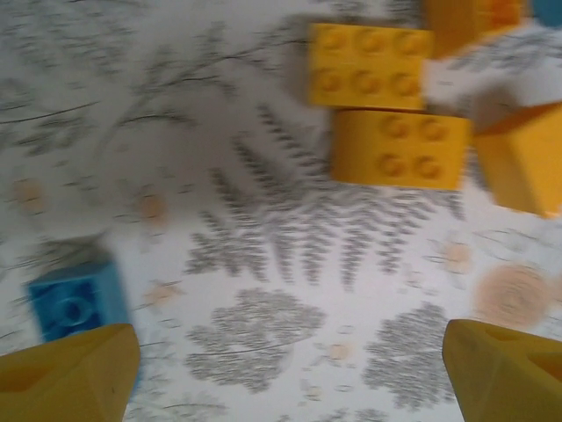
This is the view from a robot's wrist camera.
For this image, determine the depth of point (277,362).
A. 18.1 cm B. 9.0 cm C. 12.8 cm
A
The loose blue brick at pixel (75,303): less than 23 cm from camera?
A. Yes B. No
A
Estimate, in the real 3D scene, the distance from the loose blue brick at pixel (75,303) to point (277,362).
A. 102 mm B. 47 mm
A
